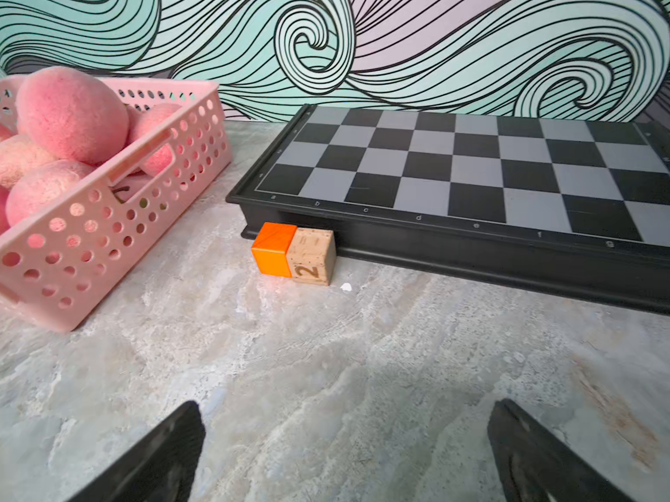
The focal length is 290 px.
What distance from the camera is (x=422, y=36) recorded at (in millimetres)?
359

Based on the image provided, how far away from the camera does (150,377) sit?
19.4 cm

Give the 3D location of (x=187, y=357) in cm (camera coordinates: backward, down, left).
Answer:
(-20.1, 6.8, 10.0)

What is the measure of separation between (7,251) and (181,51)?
397 millimetres

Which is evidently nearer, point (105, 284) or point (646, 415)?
point (646, 415)

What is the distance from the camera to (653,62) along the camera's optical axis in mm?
318

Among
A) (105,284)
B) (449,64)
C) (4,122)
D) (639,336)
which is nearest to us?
(639,336)

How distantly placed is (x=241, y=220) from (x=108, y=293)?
12.2 cm

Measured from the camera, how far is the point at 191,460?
93mm

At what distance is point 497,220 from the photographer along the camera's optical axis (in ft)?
0.668

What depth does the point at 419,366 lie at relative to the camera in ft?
0.603

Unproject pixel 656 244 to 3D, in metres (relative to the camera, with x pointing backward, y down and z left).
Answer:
(-0.180, -0.004, -0.201)

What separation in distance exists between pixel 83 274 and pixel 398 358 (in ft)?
0.754

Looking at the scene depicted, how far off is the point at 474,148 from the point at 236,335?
0.800ft

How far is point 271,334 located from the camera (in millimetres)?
206

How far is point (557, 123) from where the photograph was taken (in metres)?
0.277

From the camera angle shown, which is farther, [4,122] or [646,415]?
[4,122]

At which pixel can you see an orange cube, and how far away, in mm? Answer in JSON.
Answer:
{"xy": [275, 248], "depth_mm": 219}

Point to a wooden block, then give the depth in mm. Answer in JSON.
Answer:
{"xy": [312, 257], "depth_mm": 210}

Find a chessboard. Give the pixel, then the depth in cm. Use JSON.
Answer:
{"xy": [498, 172], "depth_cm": 23.5}
